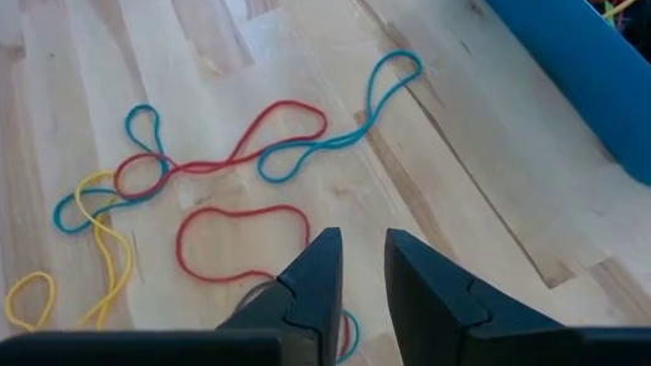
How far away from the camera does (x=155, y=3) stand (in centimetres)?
36.1

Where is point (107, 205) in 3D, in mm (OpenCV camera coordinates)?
(-147, 15, 273)

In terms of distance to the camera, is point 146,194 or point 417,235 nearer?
point 417,235

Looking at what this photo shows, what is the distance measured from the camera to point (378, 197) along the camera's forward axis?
25.2 cm

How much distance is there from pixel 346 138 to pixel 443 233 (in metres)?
0.089

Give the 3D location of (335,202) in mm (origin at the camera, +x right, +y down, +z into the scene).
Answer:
(6, 12, 254)

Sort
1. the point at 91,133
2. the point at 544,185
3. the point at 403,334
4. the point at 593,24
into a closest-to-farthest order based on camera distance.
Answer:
1. the point at 403,334
2. the point at 593,24
3. the point at 544,185
4. the point at 91,133

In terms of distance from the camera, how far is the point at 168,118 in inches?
11.83

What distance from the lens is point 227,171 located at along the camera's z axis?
274 mm

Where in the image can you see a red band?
(241, 243)

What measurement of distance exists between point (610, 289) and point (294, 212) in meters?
0.181

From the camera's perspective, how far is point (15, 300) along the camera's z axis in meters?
0.253

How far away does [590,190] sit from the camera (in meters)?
0.236

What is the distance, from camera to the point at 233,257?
24.7 centimetres

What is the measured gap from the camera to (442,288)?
2.83 inches

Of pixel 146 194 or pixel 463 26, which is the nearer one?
pixel 146 194

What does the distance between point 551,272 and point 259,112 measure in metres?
0.211

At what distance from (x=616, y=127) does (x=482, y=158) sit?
2.92 inches
